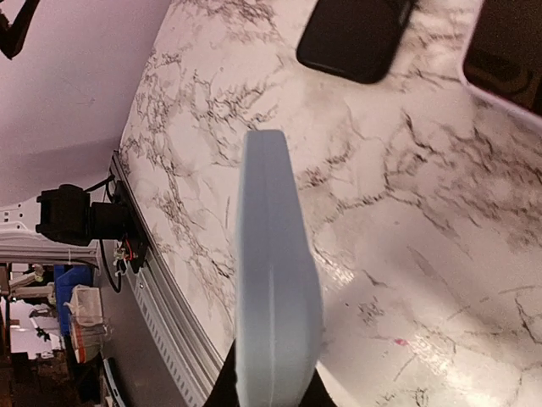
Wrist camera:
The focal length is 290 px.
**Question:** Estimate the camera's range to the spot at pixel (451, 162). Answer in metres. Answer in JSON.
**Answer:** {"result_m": 0.126}

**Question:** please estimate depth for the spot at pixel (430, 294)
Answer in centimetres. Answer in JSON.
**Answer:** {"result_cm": 12.8}

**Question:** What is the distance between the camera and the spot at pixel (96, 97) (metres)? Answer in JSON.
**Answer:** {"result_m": 0.512}

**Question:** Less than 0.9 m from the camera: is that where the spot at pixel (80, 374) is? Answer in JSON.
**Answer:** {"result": false}

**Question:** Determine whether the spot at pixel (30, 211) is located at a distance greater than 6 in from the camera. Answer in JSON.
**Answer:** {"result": true}

